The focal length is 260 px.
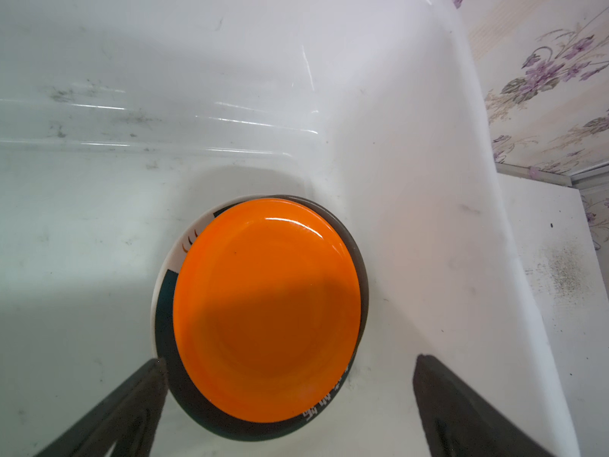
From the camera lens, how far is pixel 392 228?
22.4cm

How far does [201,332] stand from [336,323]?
0.109m

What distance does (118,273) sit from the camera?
0.608ft

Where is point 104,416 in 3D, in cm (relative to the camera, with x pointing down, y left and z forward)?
(4.6, 5.2, 6.5)

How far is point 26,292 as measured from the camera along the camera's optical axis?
162 mm

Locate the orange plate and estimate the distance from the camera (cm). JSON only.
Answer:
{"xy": [266, 309], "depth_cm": 20.0}

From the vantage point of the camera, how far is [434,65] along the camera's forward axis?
0.598ft

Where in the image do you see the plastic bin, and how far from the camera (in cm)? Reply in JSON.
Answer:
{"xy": [407, 158], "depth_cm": 20.5}

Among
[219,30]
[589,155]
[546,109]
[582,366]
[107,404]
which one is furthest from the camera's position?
[589,155]

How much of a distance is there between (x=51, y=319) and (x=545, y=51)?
49.3 cm

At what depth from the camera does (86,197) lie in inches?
7.26

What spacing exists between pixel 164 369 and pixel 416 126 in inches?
8.25

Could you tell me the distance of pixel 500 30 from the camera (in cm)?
24.7

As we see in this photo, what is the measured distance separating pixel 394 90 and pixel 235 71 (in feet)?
0.417

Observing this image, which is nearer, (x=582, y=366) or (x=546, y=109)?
(x=546, y=109)

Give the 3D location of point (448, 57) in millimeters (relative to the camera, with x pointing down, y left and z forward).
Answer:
(-108, -97, 175)

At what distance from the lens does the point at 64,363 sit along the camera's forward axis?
0.538ft

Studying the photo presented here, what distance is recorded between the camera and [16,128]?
6.75 inches
